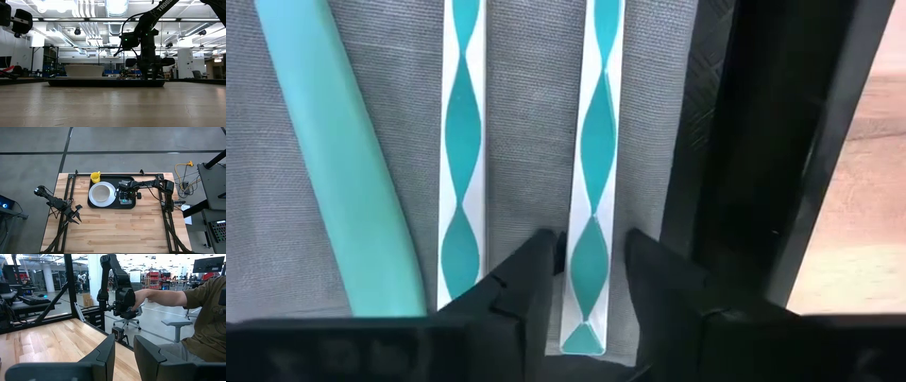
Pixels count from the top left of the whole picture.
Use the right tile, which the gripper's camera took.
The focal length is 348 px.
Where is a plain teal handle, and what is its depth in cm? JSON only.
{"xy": [332, 159], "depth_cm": 8.7}
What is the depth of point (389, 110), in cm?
8.8
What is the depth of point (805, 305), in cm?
12.5
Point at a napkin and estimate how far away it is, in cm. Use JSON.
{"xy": [518, 127], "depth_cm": 8.8}
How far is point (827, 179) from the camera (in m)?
0.084
